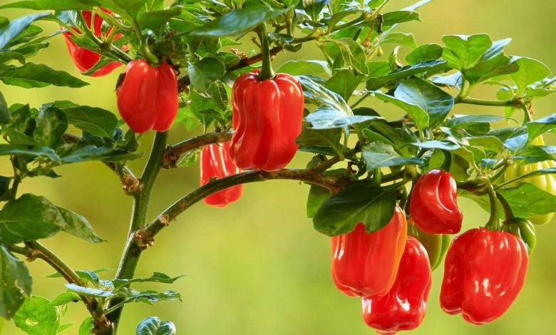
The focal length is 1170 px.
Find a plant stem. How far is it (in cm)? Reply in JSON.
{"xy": [229, 182], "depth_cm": 65.8}
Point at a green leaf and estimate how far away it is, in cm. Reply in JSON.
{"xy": [238, 21], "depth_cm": 54.3}
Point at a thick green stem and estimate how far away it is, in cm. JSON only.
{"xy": [139, 218], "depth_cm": 67.5}
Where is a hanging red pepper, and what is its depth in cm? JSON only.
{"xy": [266, 121], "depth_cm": 60.6}
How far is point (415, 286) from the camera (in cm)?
66.0
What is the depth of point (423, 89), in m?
0.636
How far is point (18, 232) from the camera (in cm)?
56.8
